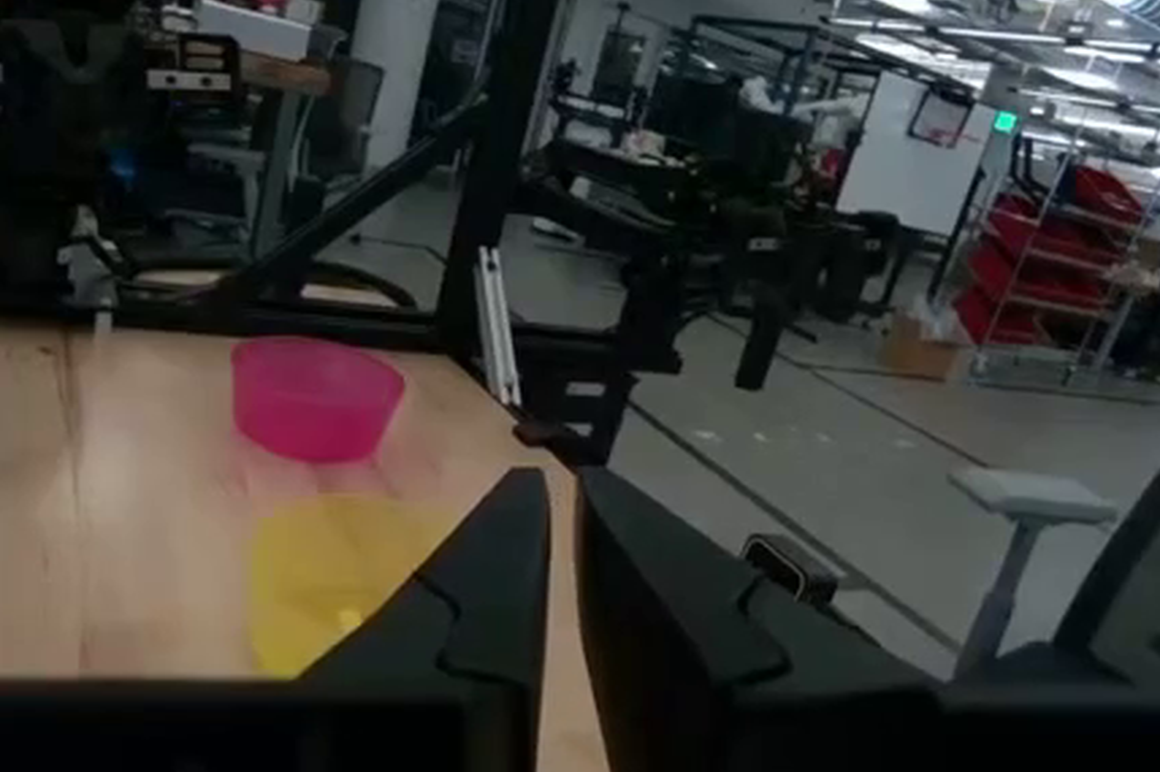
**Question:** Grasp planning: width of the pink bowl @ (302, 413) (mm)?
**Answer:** 108 mm

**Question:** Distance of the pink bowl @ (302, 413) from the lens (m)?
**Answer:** 0.554 m

